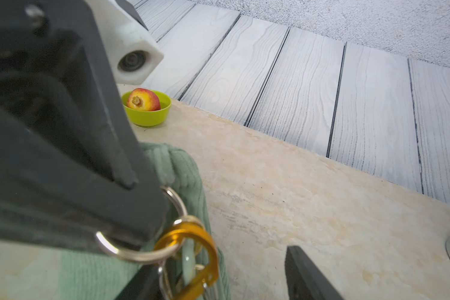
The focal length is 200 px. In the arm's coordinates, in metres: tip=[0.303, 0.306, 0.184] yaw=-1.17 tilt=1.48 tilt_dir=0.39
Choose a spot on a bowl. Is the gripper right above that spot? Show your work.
Bowl: pixel (149, 118)
Going straight down, the gripper lands: below the image
Error right in the image: about -0.144 m
Error up in the image: about 0.313 m
Image right, in the arm's axes = (cos(yaw), sin(yaw)) = (cos(-1.17), sin(-1.17)) = (0.390, -0.921)
Image up, in the arm's axes = (-sin(yaw), cos(yaw)) = (0.921, 0.390)
Move = error right * image right + error up * image up = -0.144 * (0.390, -0.921) + 0.313 * (0.921, 0.390) = (0.232, 0.255) m
New position = tip + move = (0.303, 0.306) + (0.232, 0.255) = (0.535, 0.561) m
Distance to move = sqrt(0.232^2 + 0.255^2) = 0.345 m
Lined up (within 0.02 m)? 0.345 >= 0.02, so no
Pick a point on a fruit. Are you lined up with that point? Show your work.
Fruit: pixel (143, 99)
Going straight down, the gripper lands: below the image
Error right in the image: about -0.159 m
Error up in the image: about 0.325 m
Image right, in the arm's axes = (cos(yaw), sin(yaw)) = (cos(-1.17), sin(-1.17)) = (0.390, -0.921)
Image up, in the arm's axes = (-sin(yaw), cos(yaw)) = (0.921, 0.390)
Move = error right * image right + error up * image up = -0.159 * (0.390, -0.921) + 0.325 * (0.921, 0.390) = (0.237, 0.273) m
New position = tip + move = (0.303, 0.306) + (0.237, 0.273) = (0.540, 0.579) m
Distance to move = sqrt(0.237^2 + 0.273^2) = 0.362 m
Lined up (within 0.02 m)? 0.362 >= 0.02, so no
